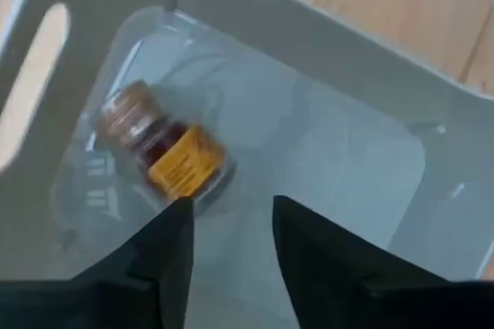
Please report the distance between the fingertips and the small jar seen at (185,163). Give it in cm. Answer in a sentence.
The gap from the gripper tips to the small jar seen at (185,163) is around 3.7 cm.

